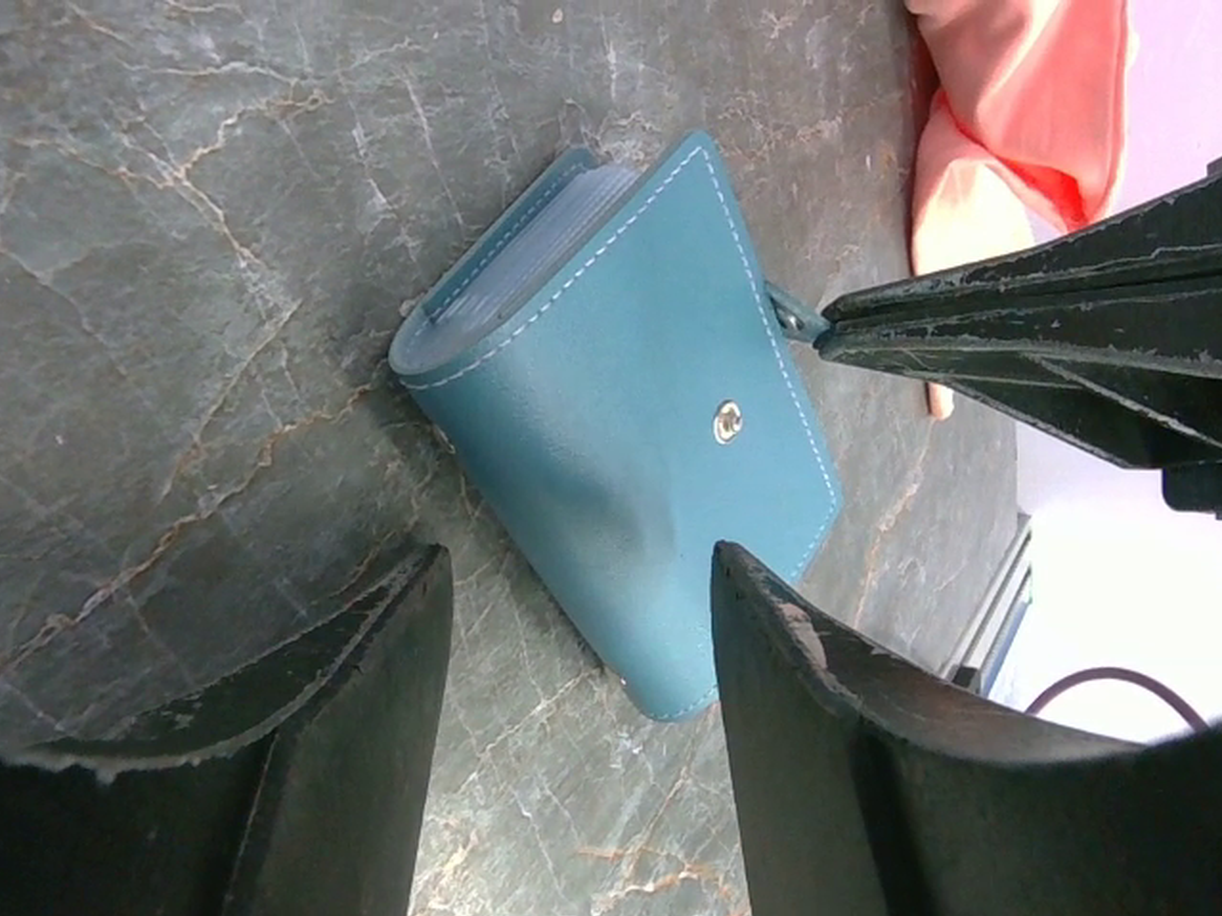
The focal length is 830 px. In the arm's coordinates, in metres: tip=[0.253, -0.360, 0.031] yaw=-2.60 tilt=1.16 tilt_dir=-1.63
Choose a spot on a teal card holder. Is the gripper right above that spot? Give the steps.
Teal card holder: at (593, 362)
Going straight down, the gripper lands at: (562, 563)
Gap right in the picture ≈ -0.005 m (as if seen from straight overhead; perspective puts the point's pixel right of the landing spot)
Gap up in the picture ≈ 0.036 m
Picture right, in the arm's axes = (cos(yaw), sin(yaw)) = (cos(-2.60), sin(-2.60)) = (-0.857, -0.516)
Picture up, in the arm's axes = (-sin(yaw), cos(yaw)) = (0.516, -0.857)
Move = gap right × picture right + gap up × picture up = -0.005 × (-0.857, -0.516) + 0.036 × (0.516, -0.857) = (0.023, -0.028) m
New position = tip + move = (0.253, -0.360) + (0.023, -0.028) = (0.276, -0.388) m
Distance to move = √(0.023² + (-0.028)²) = 0.036 m
Lined up (within 0.02 m)? 0.036 ≥ 0.02, so no
